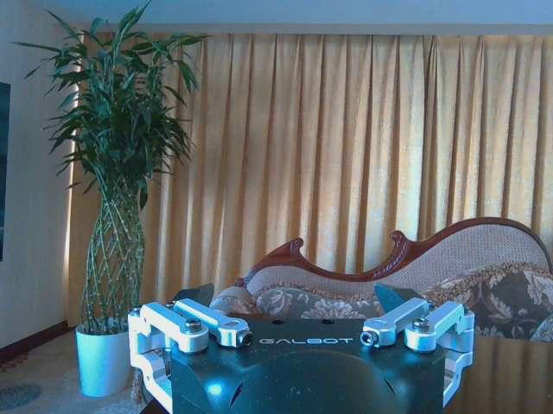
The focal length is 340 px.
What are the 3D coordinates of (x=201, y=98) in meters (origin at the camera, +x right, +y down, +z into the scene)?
(-0.576, -0.857, 2.581)

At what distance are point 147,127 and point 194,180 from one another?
0.875 m

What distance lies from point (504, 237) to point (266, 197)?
1.510 meters

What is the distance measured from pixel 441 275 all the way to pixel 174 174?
75.76 inches

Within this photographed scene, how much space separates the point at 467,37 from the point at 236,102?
5.666 feet

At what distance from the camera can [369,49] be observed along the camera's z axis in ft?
8.008

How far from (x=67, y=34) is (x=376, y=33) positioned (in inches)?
88.07

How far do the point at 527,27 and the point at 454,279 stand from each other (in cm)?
179.3

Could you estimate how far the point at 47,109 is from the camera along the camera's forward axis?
2363 millimetres

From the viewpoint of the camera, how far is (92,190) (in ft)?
8.515

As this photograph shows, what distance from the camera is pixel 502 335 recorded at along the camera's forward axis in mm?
1517

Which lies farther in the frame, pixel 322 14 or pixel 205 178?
pixel 205 178

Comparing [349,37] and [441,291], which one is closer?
[441,291]

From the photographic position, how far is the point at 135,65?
1976mm

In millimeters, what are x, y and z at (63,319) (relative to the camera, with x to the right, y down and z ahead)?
(-1672, 847, 2638)

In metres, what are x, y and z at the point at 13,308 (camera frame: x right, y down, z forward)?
(-1.719, 0.633, 2.198)

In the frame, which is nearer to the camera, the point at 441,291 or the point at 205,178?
the point at 441,291

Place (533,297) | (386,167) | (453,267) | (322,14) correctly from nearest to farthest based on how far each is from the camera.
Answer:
(533,297) < (453,267) < (322,14) < (386,167)

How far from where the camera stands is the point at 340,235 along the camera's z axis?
97.28 inches

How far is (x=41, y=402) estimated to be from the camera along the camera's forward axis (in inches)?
68.88

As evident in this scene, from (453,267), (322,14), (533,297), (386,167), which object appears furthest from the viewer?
(386,167)

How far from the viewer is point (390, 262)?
1.916 metres

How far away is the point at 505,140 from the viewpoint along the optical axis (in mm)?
2378
